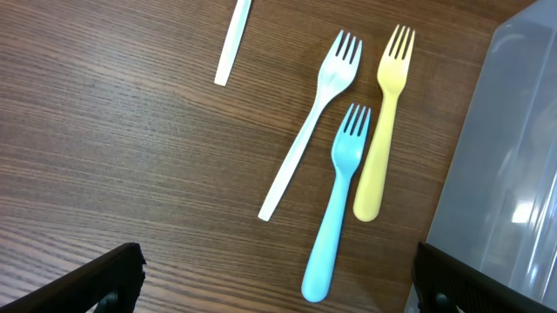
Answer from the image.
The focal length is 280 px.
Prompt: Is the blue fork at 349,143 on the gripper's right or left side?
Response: right

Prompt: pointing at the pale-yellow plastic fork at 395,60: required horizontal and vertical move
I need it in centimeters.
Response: right 9.7 cm, up 4.2 cm

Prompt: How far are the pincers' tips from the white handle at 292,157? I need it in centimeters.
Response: about 13.5 cm

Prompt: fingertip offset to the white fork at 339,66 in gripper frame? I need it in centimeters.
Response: right 4.8 cm, up 3.9 cm, forward 15.8 cm

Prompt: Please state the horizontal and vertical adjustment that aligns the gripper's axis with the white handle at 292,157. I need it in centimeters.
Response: right 1.2 cm, down 2.8 cm

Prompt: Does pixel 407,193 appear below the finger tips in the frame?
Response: no

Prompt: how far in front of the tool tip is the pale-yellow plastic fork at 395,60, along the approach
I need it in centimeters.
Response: about 17.4 cm

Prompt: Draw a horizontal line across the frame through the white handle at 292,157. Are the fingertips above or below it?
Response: below

